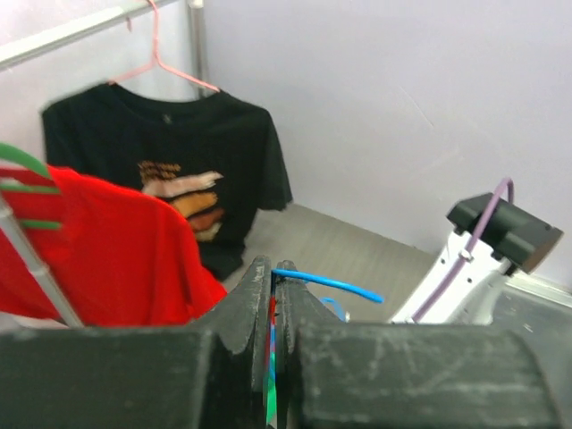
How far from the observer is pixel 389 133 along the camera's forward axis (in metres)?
0.878

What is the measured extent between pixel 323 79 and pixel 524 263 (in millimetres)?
616

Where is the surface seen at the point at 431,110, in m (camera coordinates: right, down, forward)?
(0.300, -0.216, 0.806)

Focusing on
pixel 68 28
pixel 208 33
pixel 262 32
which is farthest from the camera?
pixel 208 33

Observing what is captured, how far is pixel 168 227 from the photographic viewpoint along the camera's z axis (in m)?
0.497

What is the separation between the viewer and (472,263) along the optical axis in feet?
1.391

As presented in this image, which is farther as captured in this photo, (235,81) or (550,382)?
(235,81)

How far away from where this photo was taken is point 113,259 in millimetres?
535

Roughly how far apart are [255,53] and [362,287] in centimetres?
60.1

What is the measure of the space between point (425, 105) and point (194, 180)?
0.502 metres

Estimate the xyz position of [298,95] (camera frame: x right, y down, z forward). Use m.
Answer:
(0.028, -0.286, 0.927)

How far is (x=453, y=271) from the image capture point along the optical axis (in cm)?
42.6

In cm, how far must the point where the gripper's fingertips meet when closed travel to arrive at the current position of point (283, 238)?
83.8

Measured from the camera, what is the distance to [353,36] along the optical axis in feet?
2.601

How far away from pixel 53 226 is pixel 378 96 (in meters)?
0.669

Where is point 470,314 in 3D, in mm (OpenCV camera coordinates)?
(259, 140, 545)

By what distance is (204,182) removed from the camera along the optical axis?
796 mm

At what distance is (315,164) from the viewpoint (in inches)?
40.06

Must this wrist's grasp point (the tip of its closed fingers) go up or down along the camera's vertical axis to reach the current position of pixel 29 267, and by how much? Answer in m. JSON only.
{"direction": "down", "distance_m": 0.056}

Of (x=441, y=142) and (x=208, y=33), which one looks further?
(x=208, y=33)

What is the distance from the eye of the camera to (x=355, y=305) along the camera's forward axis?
84.0cm

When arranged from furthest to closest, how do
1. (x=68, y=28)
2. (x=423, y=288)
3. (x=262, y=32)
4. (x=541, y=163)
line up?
(x=262, y=32)
(x=541, y=163)
(x=68, y=28)
(x=423, y=288)

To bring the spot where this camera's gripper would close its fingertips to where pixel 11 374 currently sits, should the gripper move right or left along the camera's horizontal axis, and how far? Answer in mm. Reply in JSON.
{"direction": "left", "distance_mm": 17}

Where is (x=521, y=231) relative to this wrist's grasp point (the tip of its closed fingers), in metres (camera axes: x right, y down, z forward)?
(0.253, -0.001, 0.259)

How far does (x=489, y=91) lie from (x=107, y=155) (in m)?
0.735

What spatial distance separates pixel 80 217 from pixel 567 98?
0.811 metres

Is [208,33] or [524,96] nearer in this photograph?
[524,96]
